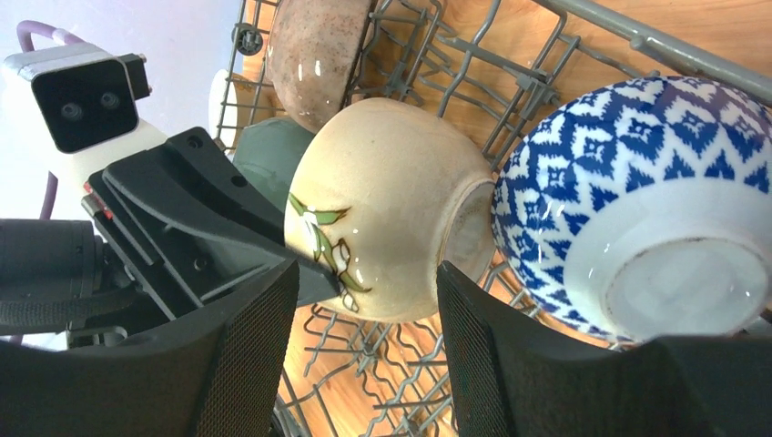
> Is my end effector aligned on the brown speckled bowl seen at (317, 32) inside 1 inch?
nope
> Is my end effector aligned on the blue-patterned bowl seen at (634, 200) inside 1.6 inches?
nope
> How far forward of the tool tip is the brown speckled bowl seen at (317, 32), along the tool axis (inches)? Number only.
7.6
> What's the along-axis gap between the gripper tips and the blue-patterned bowl seen at (634, 200) (inches)? Number only.
0.3
